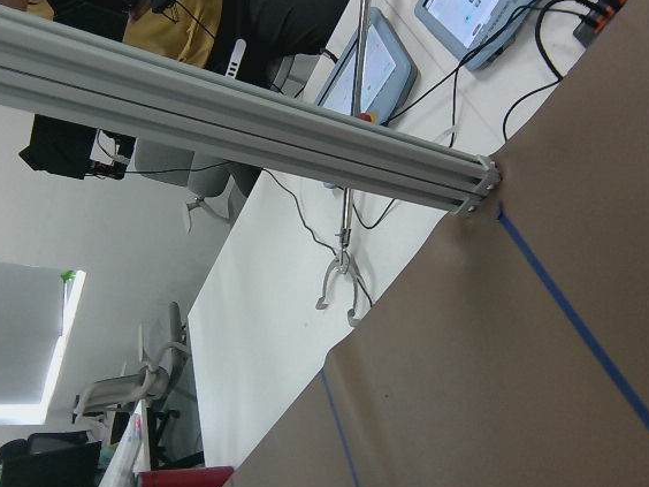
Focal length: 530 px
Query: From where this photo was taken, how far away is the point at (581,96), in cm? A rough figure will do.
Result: approximately 51 cm
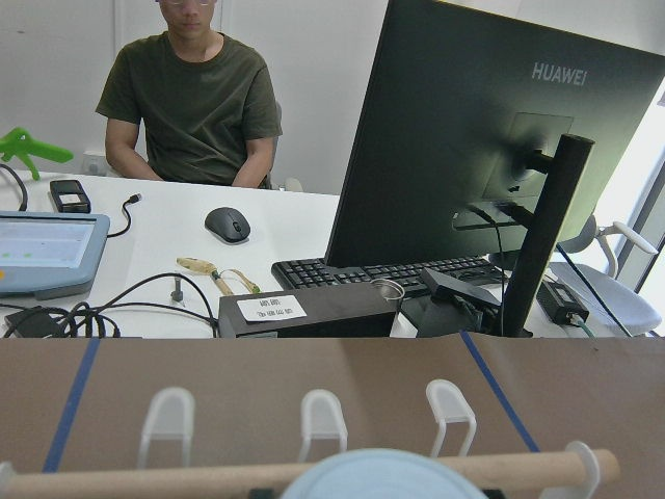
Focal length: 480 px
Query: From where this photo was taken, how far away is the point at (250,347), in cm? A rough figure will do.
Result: approximately 49 cm
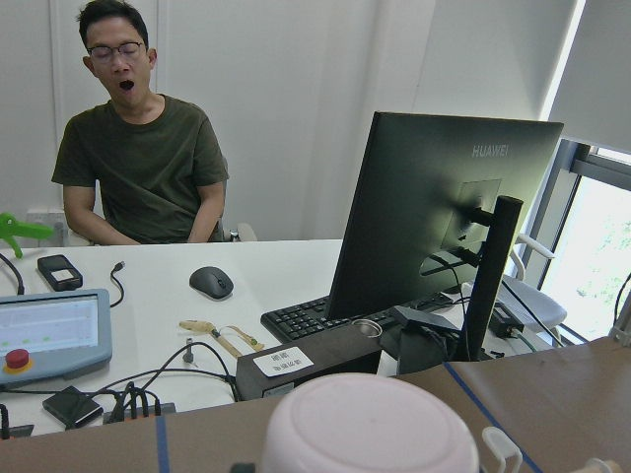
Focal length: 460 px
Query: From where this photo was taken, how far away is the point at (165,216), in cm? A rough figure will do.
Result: approximately 143 cm
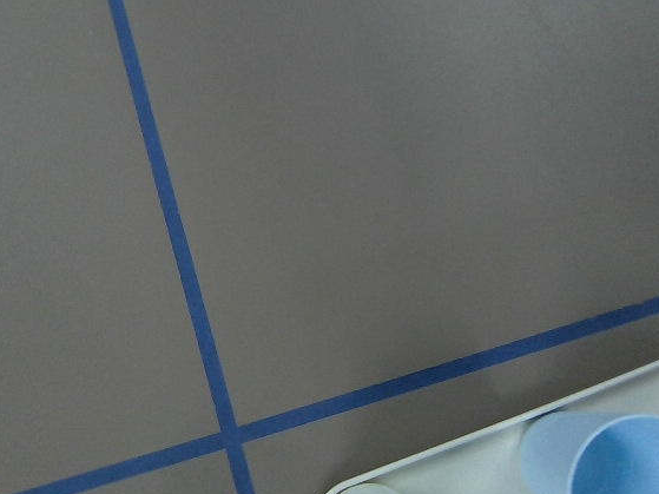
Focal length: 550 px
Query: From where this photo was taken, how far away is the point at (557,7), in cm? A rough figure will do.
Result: approximately 38 cm
